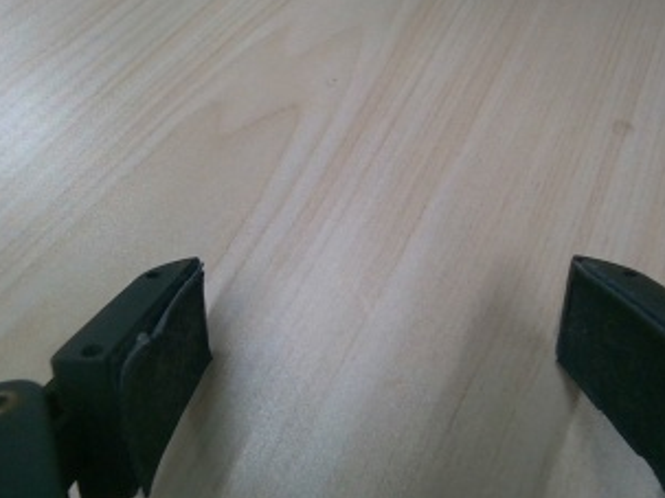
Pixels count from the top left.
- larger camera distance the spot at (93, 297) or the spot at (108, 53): The spot at (108, 53)
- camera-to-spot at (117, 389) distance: 6.2 centimetres
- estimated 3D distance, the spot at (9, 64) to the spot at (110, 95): 3.9 centimetres
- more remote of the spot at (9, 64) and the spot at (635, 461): The spot at (9, 64)
